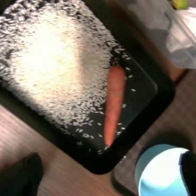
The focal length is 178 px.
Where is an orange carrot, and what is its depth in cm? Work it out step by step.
Pixel: (114, 103)
Opposite edges: (112, 143), (117, 64)
Size in the image = sqrt((117 - 112)^2 + (143 - 64)^2) = 79 px
Physical size ≈ 12.7 cm
Distance = focal length * physical size / size in the image = 178 * 12.7 / 79 = 28.6 cm
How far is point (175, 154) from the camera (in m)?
0.34
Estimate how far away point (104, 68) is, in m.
0.28
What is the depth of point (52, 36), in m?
0.25
